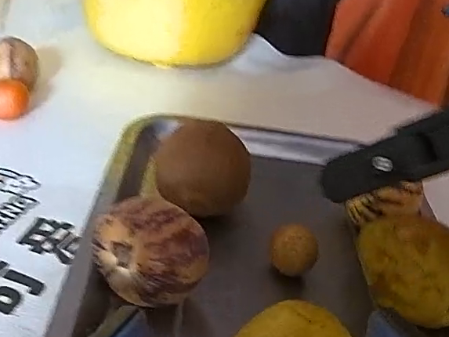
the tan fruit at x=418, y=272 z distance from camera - 26.3 cm
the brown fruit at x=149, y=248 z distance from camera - 24.7 cm
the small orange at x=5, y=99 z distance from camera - 39.4 cm
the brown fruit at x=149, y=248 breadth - 5.2 cm
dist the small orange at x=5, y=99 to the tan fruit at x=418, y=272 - 30.7 cm
